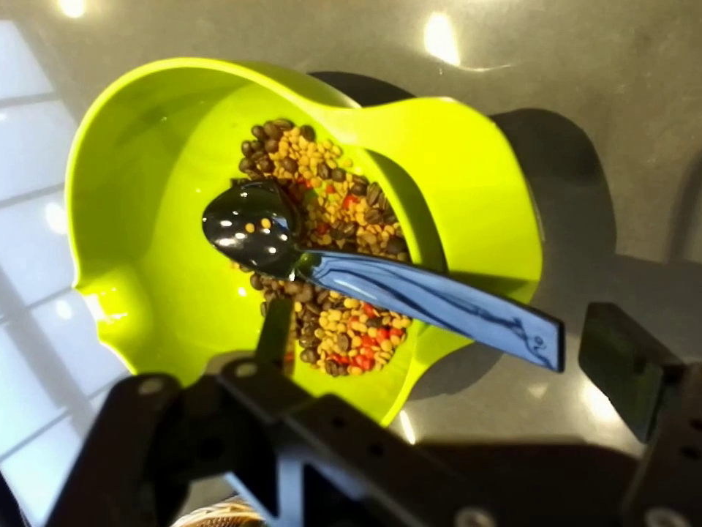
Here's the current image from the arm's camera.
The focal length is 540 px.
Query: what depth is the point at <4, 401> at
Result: 58.7 centimetres
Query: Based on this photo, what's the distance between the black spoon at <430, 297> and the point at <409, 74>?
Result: 12.4 centimetres
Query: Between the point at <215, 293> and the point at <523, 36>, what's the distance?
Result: 21.8 centimetres
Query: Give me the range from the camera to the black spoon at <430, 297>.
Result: 17.6 centimetres
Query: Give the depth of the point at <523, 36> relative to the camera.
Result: 22.3 centimetres
